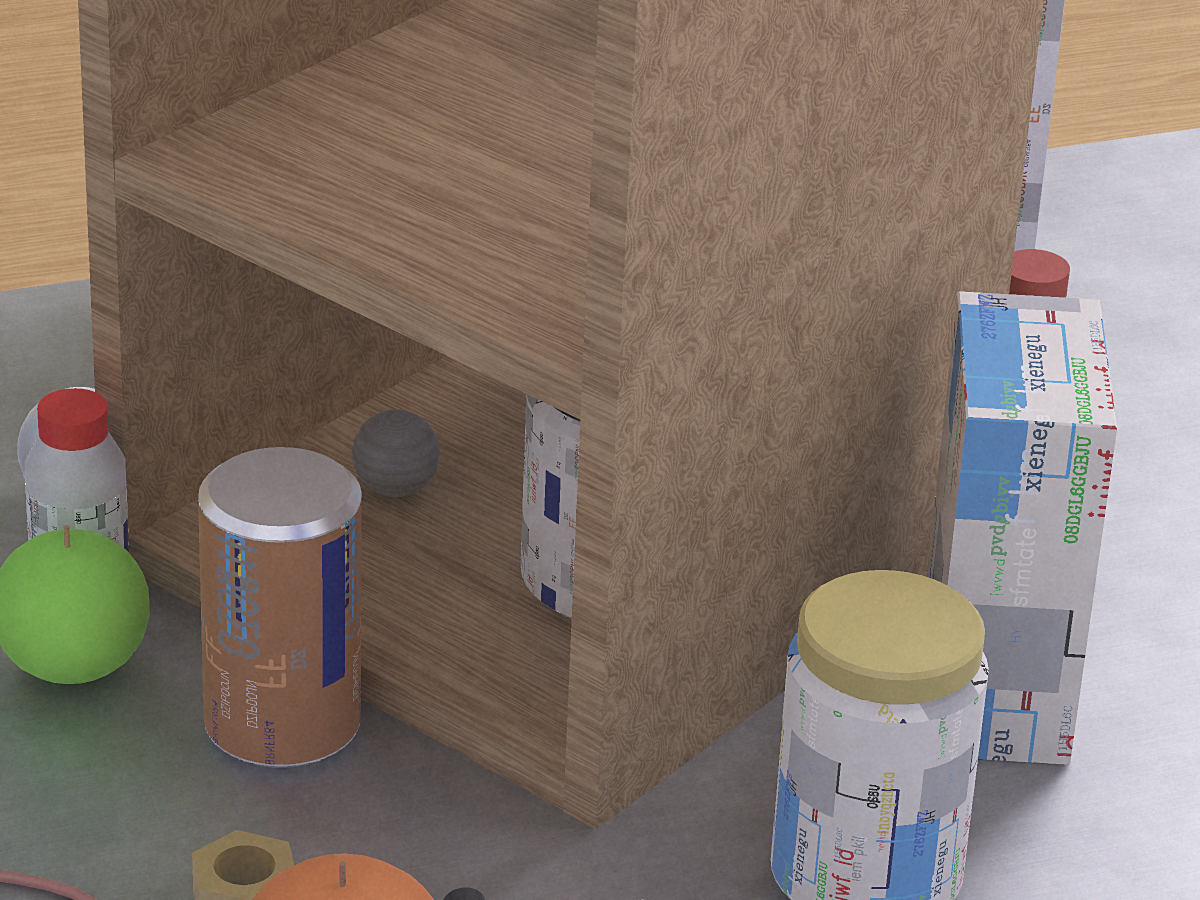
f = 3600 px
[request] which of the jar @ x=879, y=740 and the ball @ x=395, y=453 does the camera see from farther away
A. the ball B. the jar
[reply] A
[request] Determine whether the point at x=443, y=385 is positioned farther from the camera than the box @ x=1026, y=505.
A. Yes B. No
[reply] A
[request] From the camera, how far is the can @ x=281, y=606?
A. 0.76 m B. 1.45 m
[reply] B
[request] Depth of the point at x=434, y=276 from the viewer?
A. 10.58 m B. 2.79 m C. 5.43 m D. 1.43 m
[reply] D
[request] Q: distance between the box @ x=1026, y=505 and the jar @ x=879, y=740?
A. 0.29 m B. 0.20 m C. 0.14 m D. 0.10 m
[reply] C
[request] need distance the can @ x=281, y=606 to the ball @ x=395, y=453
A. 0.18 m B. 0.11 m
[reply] A
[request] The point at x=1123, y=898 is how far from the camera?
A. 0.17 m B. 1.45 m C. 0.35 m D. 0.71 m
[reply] B
